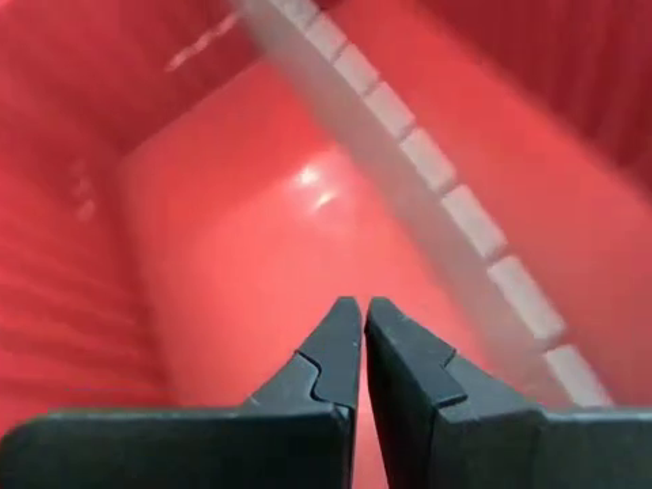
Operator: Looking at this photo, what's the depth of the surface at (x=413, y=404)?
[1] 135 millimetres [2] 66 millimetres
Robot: [2] 66 millimetres
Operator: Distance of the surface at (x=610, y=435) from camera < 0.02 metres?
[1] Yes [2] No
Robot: [2] No
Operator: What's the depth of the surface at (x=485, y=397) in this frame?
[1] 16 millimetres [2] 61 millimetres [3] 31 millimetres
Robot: [2] 61 millimetres
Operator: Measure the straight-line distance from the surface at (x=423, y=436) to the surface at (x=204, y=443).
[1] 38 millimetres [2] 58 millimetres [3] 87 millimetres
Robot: [1] 38 millimetres
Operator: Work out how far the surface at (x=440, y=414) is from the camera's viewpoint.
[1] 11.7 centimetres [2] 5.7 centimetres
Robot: [2] 5.7 centimetres
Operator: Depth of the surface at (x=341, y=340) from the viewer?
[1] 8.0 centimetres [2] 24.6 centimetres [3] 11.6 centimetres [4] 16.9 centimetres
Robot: [1] 8.0 centimetres
